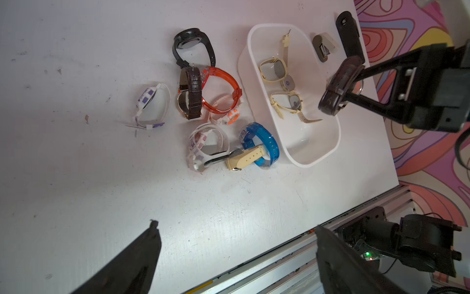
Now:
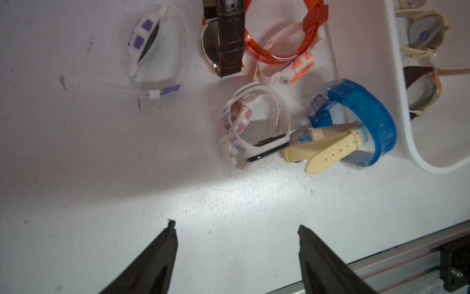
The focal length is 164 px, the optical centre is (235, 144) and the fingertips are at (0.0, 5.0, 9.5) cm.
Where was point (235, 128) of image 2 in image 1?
[197, 145]
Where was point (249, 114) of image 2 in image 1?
[205, 138]
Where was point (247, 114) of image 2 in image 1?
[204, 138]
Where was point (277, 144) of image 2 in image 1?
[221, 155]
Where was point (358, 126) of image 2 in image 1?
[261, 144]
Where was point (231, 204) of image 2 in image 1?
[195, 201]
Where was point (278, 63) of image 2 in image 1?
[220, 113]
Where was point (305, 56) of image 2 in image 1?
[233, 110]
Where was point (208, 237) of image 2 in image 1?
[178, 226]
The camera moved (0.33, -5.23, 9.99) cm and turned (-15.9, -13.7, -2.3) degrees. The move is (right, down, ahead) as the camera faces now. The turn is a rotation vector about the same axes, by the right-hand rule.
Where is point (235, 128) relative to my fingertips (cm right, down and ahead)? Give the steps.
Same point in image 1: (197, 145)
Lens distortion: small
With the camera's turn undone = (197, 145) rotated by (15.9, 13.7, 2.3) degrees = (237, 98)
Disparity in y = 98 − 128 = -30 px
Pixels from centre = 98 − 144 = -46 px
Depth = (focal length × move down − pixels from centre × move ahead) ÷ disparity = (164 × (-5.23) − (-46) × 9.99) ÷ (-30) = (-857.72 − (-459.54)) ÷ (-30) = -398.18 ÷ (-30) = 13.3 cm
Right of the camera = (x − centre x) × depth ÷ focal length = (235 − 235) × 13.3 ÷ 164 = 0.0 cm
Down from the camera = (y − centre y) × depth ÷ focal length = (128 − 144) × 13.3 ÷ 164 = -1.3 cm
From the fingertips = (right, down, depth) − fingertips = (0.0, -1.3, 13.3) − (0.0, 5.0, 9.5) = (0.0, -6.3, 3.8) cm
Between the fingers? no
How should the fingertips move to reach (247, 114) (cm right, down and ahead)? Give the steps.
Same point in image 1: (204, 138)
Lens distortion: small, but non-square pixels can throw off triangulation
Depth by eye ≈ 13.2 cm
Right of the camera = (x − centre x) × depth ÷ focal length = (247 − 235) × 13.2 ÷ 164 = 1.0 cm
Down from the camera = (y − centre y) × depth ÷ focal length = (114 − 144) × 13.2 ÷ 164 = -2.4 cm
From the fingertips = (right, down, depth) − fingertips = (1.0, -2.4, 13.2) − (0.0, 5.0, 9.5) = (1.0, -7.4, 3.7) cm
Between the fingers? no
